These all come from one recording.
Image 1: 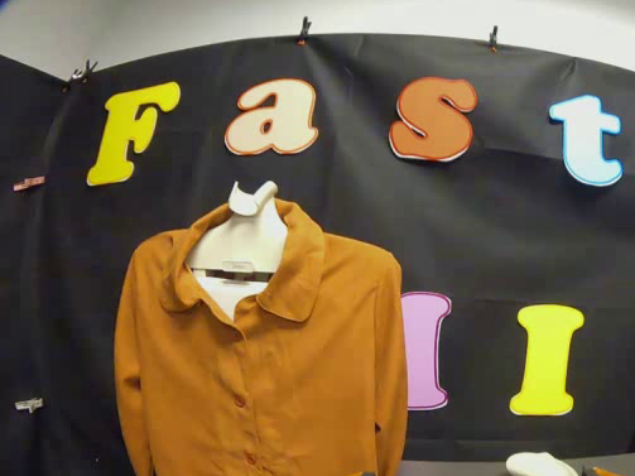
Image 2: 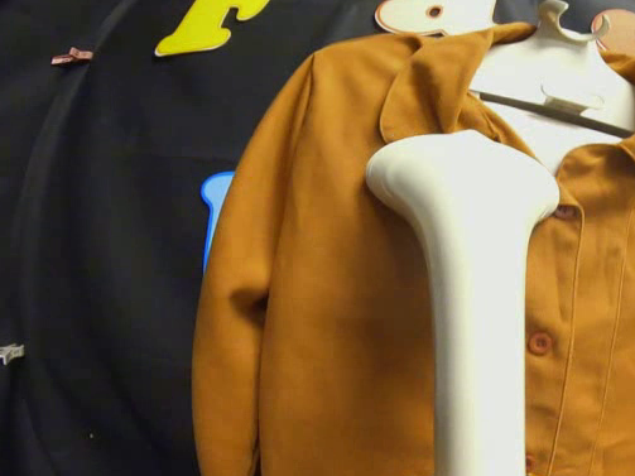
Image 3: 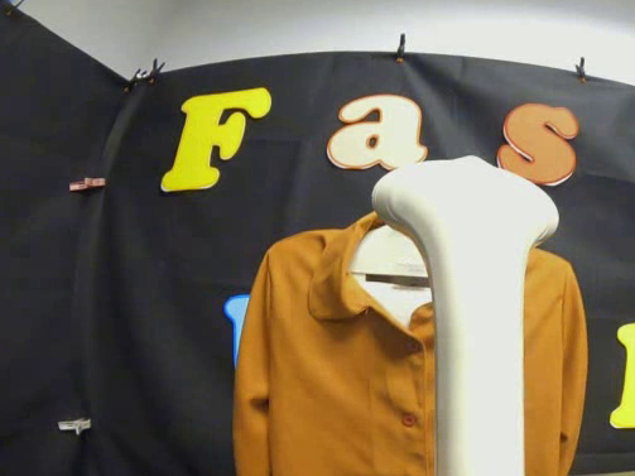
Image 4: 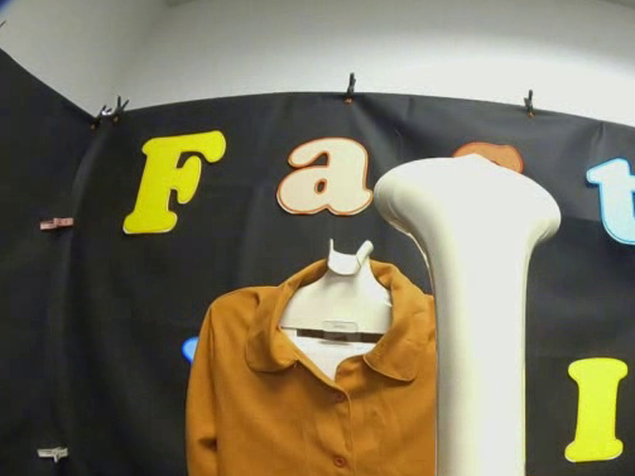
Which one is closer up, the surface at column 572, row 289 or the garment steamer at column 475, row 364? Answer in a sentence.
Out of the surface at column 572, row 289 and the garment steamer at column 475, row 364, closest to the camera is the garment steamer at column 475, row 364.
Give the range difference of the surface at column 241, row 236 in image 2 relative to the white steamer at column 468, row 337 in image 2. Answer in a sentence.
With the white steamer at column 468, row 337 in image 2 set to zero depth, the surface at column 241, row 236 in image 2 sits at 160 millimeters.
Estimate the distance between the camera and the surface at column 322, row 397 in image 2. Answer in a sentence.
The surface at column 322, row 397 in image 2 is at a depth of 244 millimeters.
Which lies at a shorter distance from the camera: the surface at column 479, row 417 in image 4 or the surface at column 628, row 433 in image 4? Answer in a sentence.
Looking at the surface at column 479, row 417 in image 4 and the surface at column 628, row 433 in image 4, what sits nearer the lens is the surface at column 479, row 417 in image 4.
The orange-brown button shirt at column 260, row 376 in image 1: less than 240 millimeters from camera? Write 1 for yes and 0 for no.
0
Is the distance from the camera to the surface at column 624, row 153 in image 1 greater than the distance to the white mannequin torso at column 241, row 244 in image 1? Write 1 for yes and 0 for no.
1
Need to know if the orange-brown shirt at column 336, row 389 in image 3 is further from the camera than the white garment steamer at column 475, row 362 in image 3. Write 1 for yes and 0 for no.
1
